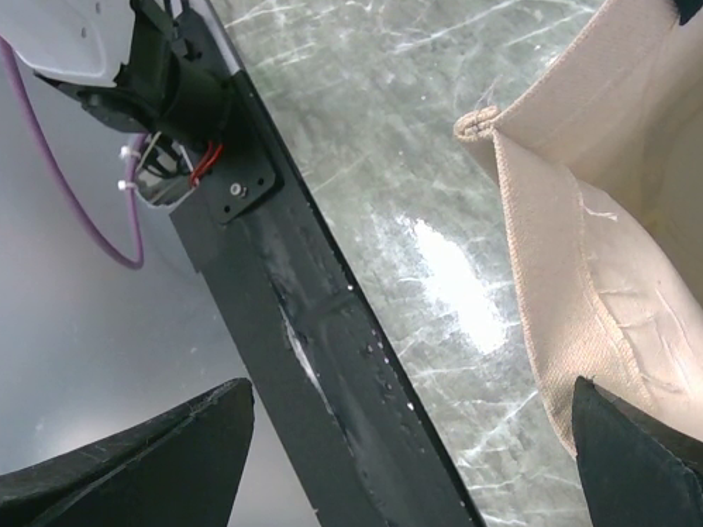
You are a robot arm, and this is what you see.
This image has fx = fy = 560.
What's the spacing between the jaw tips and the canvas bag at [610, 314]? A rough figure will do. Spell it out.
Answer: two inches
